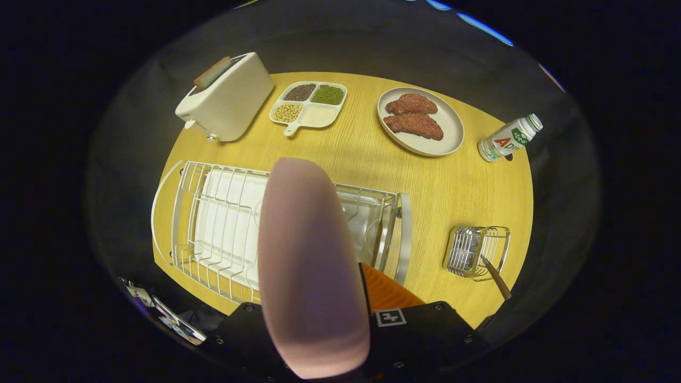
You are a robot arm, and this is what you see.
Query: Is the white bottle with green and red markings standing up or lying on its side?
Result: The bottle is standing upright.
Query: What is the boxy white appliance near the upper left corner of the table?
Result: It is a toaster.
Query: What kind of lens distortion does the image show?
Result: Strong fisheye distortion with black edges
Query: What's the 3D distance the surface at (353, 234) to the surface at (428, 244) in m? Leave out the unit.
Result: 0.140
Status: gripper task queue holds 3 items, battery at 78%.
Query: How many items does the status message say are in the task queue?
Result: The task queue holds 3 items.
Query: Depth reading at the dish rack at pixel (213, 223) in m? Leave out the unit.
Result: 0.281
